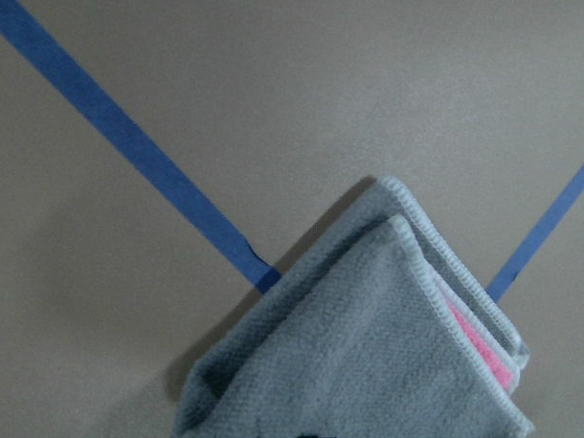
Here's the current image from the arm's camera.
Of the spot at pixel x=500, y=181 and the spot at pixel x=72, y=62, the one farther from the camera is the spot at pixel x=500, y=181.
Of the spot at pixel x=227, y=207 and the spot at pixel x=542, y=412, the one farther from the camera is the spot at pixel x=542, y=412.
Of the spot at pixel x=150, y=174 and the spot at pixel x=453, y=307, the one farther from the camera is the spot at pixel x=453, y=307.
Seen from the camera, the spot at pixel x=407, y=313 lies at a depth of 0.17m.
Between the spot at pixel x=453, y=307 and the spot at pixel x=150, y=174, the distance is 0.13m.
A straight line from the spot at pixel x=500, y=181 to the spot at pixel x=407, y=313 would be 0.08m long.
